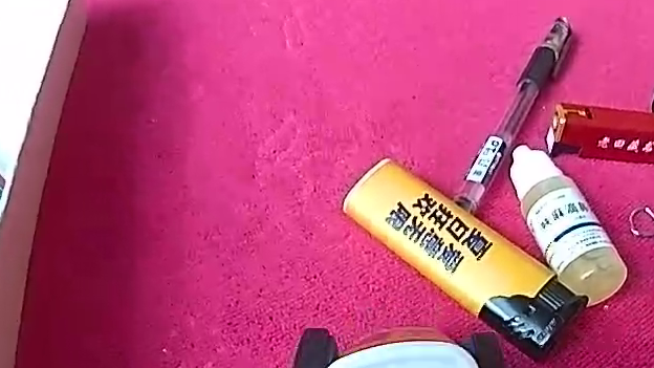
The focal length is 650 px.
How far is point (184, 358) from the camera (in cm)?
16.7
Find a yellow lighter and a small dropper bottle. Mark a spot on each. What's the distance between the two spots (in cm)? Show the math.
Yellow lighter: pixel (448, 241), depth ≈ 18.7 cm
Small dropper bottle: pixel (567, 226), depth ≈ 18.8 cm
Offset across the image ≈ 3.6 cm
Depth offset = 18.8 − 18.7 = 0.1 cm
Straight-line distance = √(offset across the image² + depth offset²) = √(3.6² + 0.1²) = 3.6 cm
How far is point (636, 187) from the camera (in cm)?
23.1
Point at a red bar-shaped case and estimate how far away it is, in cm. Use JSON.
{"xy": [646, 137], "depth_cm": 23.2}
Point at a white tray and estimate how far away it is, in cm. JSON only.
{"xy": [27, 185], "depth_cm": 17.6}
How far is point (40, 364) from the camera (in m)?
0.159
